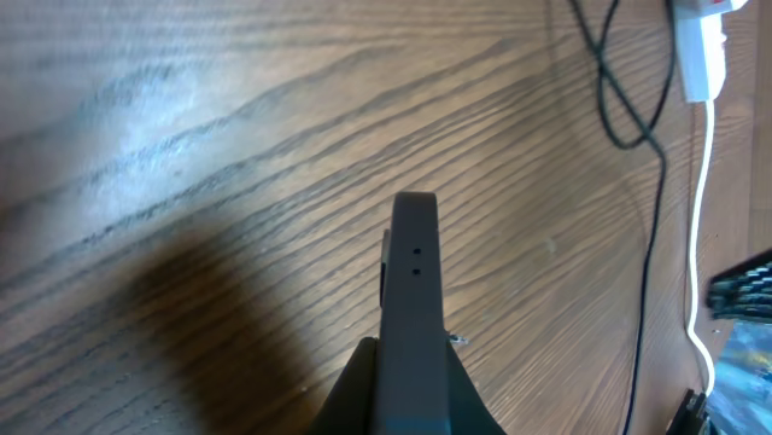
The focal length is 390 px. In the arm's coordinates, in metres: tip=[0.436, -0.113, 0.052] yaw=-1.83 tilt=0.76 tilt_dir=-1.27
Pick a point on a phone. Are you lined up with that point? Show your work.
Phone: pixel (413, 303)
Going straight down, the gripper lands at: (275, 298)
Gap right in the image ≈ -0.001 m
Gap up in the image ≈ 0.016 m
Image right, in the arm's axes = (cos(yaw), sin(yaw)) = (cos(-1.83), sin(-1.83)) = (-0.256, -0.967)
Image up, in the arm's axes = (-sin(yaw), cos(yaw)) = (0.967, -0.256)
Move = gap right × image right + gap up × image up = -0.001 × (-0.256, -0.967) + 0.016 × (0.967, -0.256) = (0.016, -0.003) m
Target = tip + move = (0.436, -0.113) + (0.016, -0.003) = (0.452, -0.116) m
Distance to move = √(0.016² + (-0.003)²) = 0.016 m
Lined up (within 0.02 m)? 0.016 < 0.02, so yes
